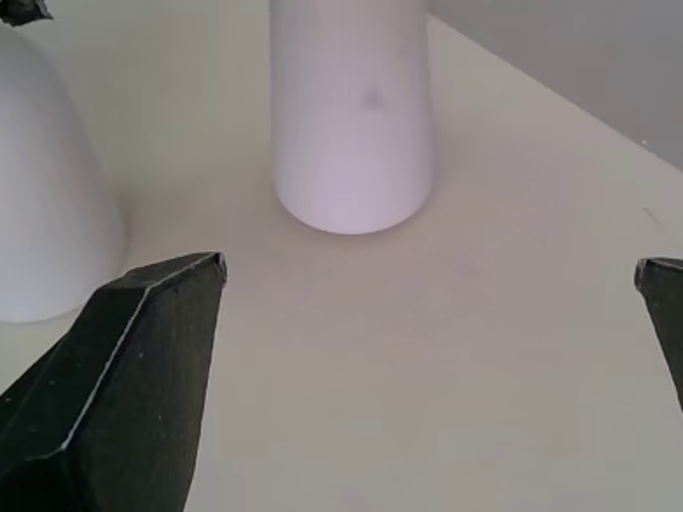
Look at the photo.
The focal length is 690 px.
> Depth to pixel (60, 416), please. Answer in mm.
about 63 mm
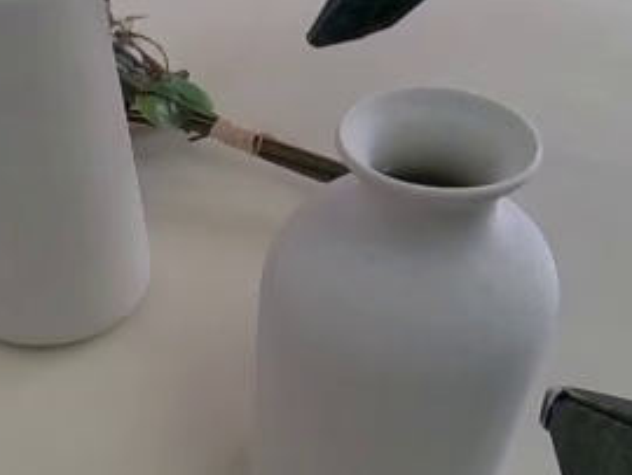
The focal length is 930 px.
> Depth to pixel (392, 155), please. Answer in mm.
about 240 mm
